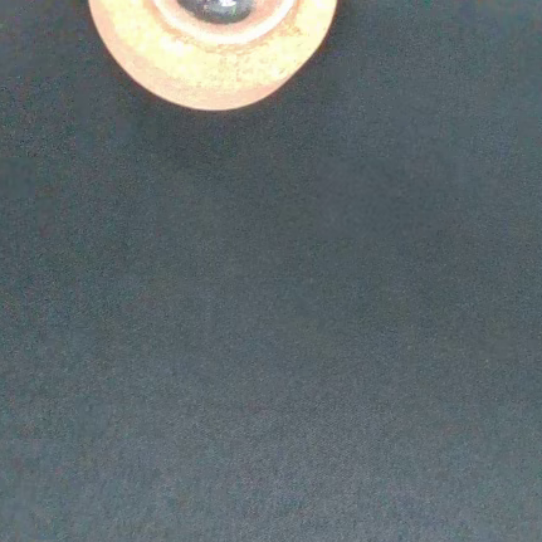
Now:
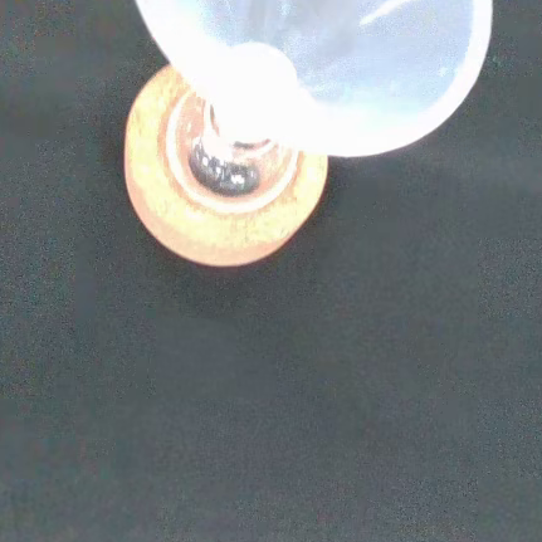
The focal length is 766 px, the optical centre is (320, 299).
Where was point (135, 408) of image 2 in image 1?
[109, 273]
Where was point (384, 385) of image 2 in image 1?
[391, 255]
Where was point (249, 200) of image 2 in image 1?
[242, 30]
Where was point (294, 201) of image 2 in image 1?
[297, 33]
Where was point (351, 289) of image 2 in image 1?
[359, 143]
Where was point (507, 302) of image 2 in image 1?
[536, 163]
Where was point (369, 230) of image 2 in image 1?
[383, 72]
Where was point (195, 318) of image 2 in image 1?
[177, 172]
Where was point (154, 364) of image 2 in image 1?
[129, 223]
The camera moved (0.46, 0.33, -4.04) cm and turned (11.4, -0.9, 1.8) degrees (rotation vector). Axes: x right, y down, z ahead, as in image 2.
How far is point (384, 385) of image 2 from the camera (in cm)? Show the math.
Match in image 1: (391, 255)
Lens distortion: small
Without the rotation = (391, 255) rotated by (-11.4, 0.9, -1.8) degrees = (405, 406)
Shift in x = 405 - 384 = 21 px
Pixels from centre = 405 - 320 = 85 px
Depth = (focal length * move right - pixels from centre * move ahead) / shift = (766 * 0.46 - 85 * (-4.04)) / 21 = (352.36 - (-343.4)) / 21 = 695.76 / 21 = 33.1 cm
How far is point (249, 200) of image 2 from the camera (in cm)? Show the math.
Match in image 1: (242, 30)
Lens distortion: small
Without the rotation = (242, 30) rotated by (-11.4, 0.9, -1.8) degrees = (252, 194)
Shift in y = 194 - 200 = -6 px, too small to triangulate
Depth by eye ≈ 29.6 cm
